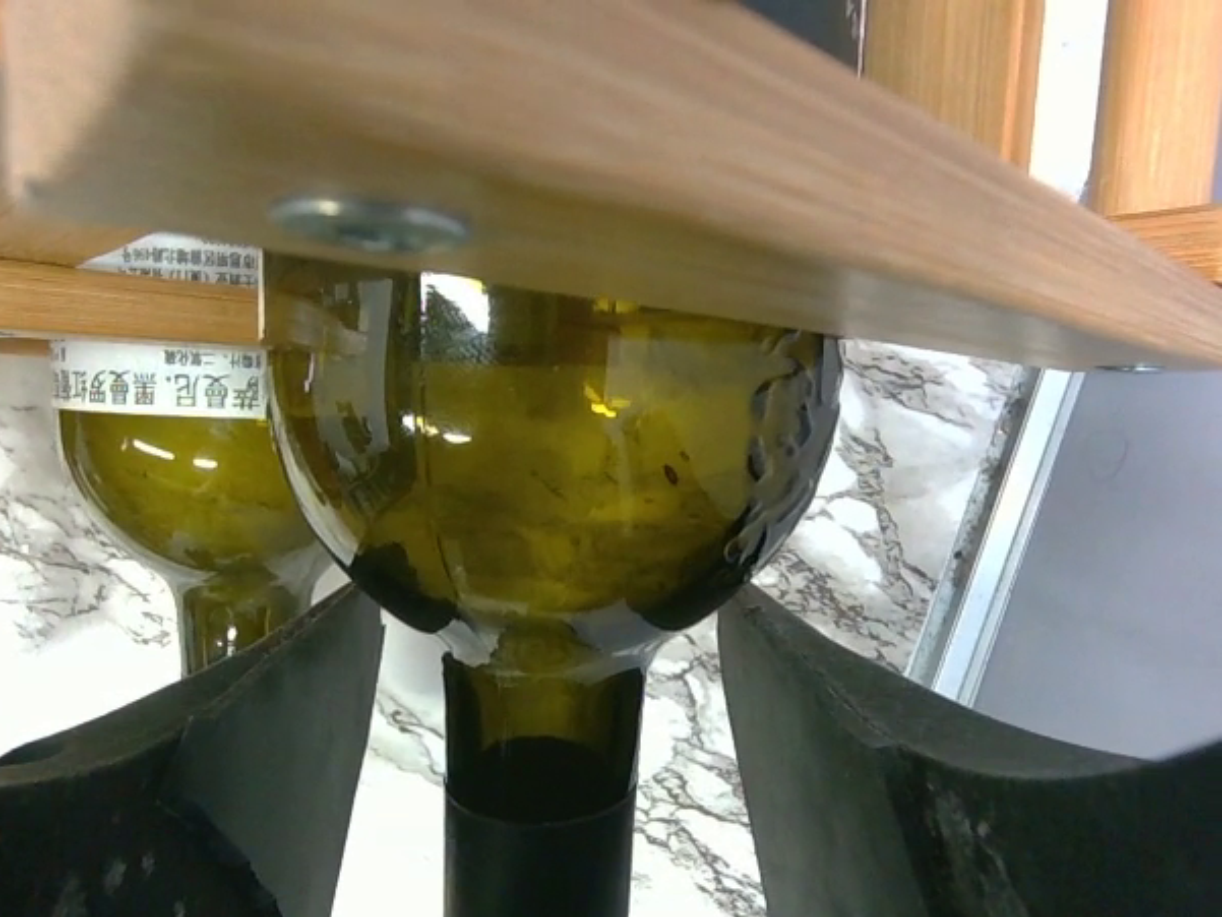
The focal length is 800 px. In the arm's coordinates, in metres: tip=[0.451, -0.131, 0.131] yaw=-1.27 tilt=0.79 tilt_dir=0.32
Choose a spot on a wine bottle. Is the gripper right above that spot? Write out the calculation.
Wine bottle: at (552, 476)
Spot straight below the gripper: (546, 598)
Gap right in the image ≈ 0.006 m
Gap up in the image ≈ 0.026 m
Image right, in the arm's axes = (cos(yaw), sin(yaw)) = (cos(-1.27), sin(-1.27)) = (0.296, -0.955)
Image up, in the arm's axes = (-sin(yaw), cos(yaw)) = (0.955, 0.296)
Move = gap right × image right + gap up × image up = 0.006 × (0.296, -0.955) + 0.026 × (0.955, 0.296) = (0.027, 0.002) m
Target = tip + move = (0.451, -0.131) + (0.027, 0.002) = (0.478, -0.129) m
Distance to move = √(0.027² + 0.002²) = 0.027 m
Lined up (within 0.02 m)? 0.027 ≥ 0.02, so no
